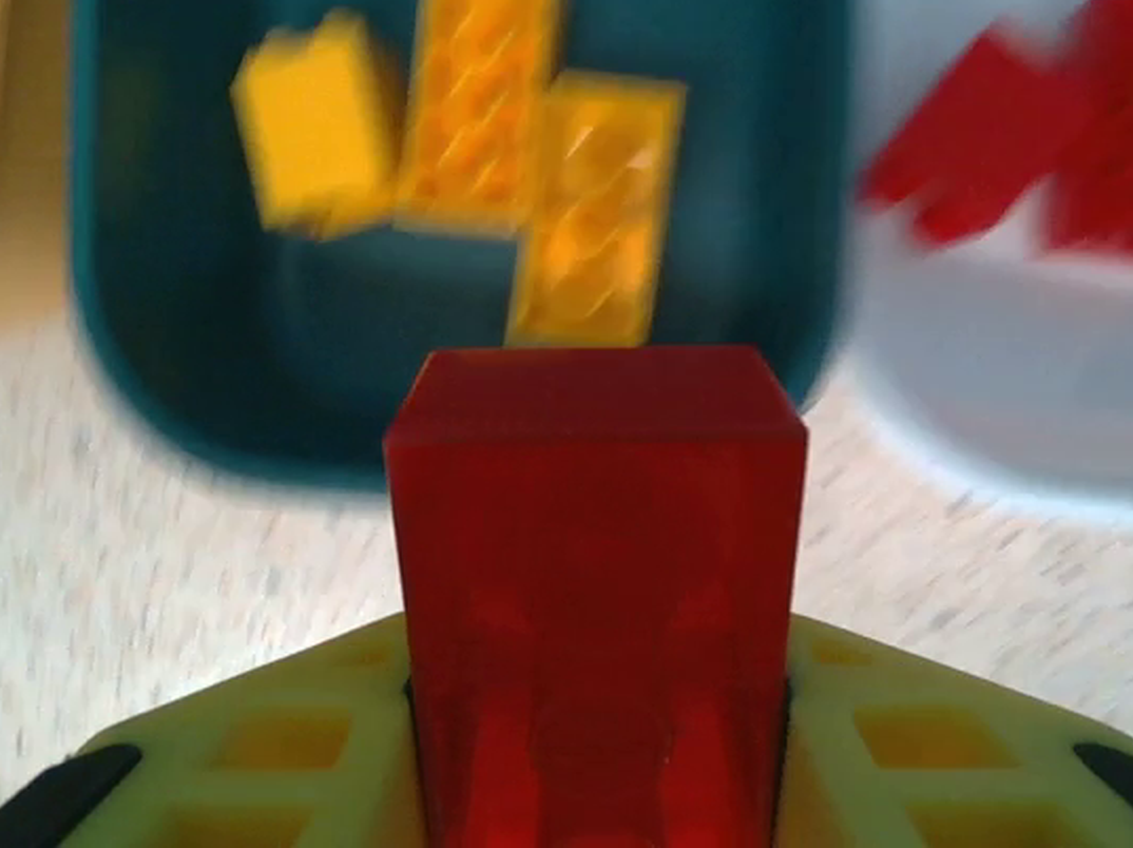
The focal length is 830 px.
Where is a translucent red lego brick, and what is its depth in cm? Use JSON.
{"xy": [596, 505], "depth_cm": 6.1}
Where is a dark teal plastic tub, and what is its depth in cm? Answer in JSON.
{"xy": [269, 351], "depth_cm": 22.7}
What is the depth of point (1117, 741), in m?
0.063
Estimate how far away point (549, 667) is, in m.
0.065
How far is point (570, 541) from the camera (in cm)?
6.2
